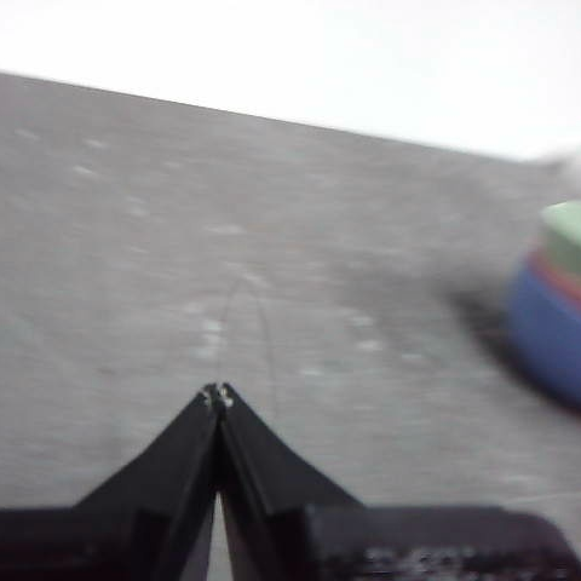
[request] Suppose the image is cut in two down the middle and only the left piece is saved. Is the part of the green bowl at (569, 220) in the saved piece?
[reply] no
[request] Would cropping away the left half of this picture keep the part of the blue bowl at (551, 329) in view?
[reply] yes
